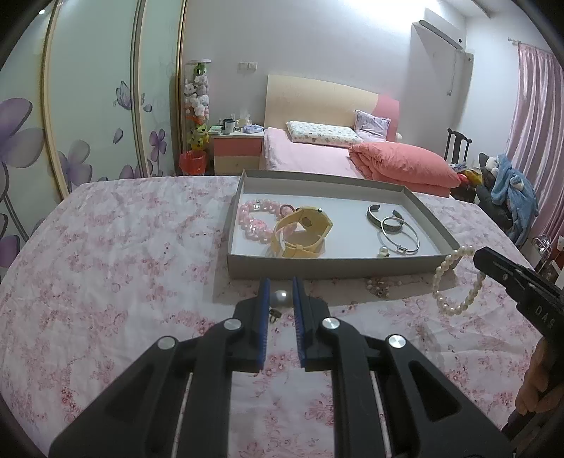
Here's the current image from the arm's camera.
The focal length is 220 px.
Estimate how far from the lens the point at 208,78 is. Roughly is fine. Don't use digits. One hundred sixty-two centimetres
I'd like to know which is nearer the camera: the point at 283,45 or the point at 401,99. The point at 283,45
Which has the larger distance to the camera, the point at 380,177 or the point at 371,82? The point at 371,82
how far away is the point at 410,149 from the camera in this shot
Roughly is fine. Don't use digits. One hundred sixteen centimetres
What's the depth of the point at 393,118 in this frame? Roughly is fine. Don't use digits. One hundred ninety-four centimetres
